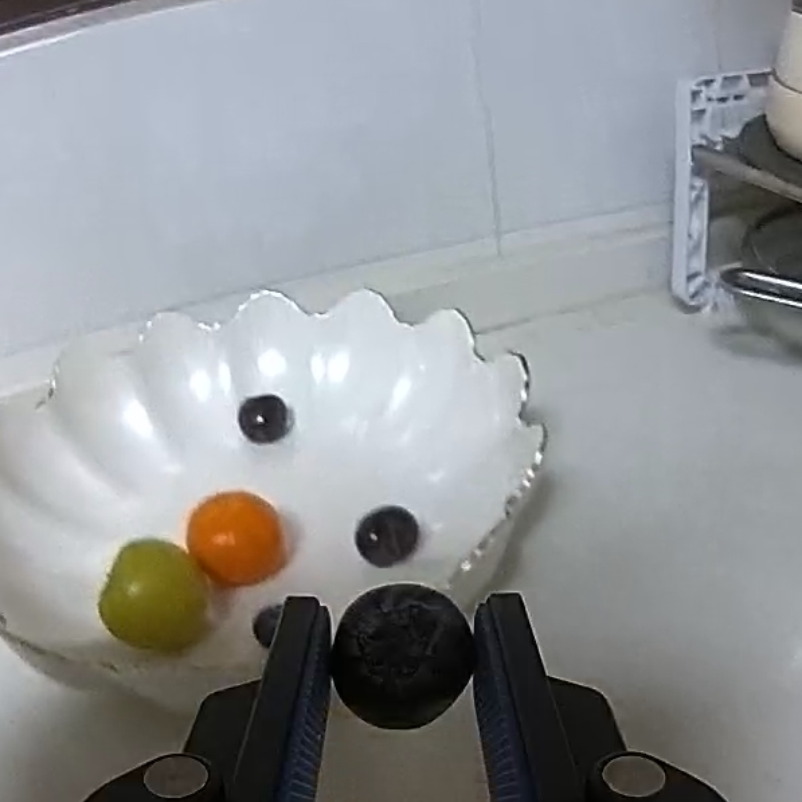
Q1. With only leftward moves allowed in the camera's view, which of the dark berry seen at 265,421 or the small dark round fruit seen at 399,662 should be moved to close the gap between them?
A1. the small dark round fruit

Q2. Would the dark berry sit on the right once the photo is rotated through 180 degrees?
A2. yes

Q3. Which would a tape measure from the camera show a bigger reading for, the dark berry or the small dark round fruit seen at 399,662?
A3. the dark berry

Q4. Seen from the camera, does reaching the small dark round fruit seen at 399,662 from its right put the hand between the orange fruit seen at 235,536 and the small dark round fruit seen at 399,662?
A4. no

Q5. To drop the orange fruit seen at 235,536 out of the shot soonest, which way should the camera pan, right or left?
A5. right

